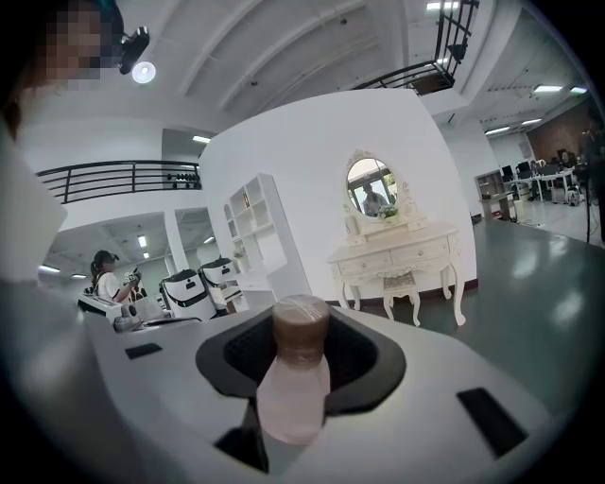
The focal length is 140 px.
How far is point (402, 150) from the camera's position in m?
1.005

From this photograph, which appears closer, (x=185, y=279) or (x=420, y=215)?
(x=420, y=215)

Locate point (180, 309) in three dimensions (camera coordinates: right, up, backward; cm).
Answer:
(-180.2, -102.9, -157.4)

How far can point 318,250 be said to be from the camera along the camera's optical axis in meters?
1.685

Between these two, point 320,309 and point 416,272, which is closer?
point 320,309

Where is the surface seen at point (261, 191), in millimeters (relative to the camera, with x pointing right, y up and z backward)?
(-525, 593, -1687)

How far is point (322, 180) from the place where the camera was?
1.461 m

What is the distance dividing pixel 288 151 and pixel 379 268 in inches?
63.31

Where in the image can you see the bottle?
(295, 383)

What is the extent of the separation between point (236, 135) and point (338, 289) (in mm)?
2758

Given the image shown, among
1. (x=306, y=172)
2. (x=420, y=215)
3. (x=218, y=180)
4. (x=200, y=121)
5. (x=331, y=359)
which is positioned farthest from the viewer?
(x=200, y=121)

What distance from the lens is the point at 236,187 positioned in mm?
2214

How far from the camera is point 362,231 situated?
4.408 ft

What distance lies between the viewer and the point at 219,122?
3392 millimetres

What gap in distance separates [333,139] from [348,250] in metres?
1.136

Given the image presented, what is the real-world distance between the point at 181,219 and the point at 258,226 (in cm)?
270.3

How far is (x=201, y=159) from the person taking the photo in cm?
274.3

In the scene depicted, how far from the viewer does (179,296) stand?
1.576 meters
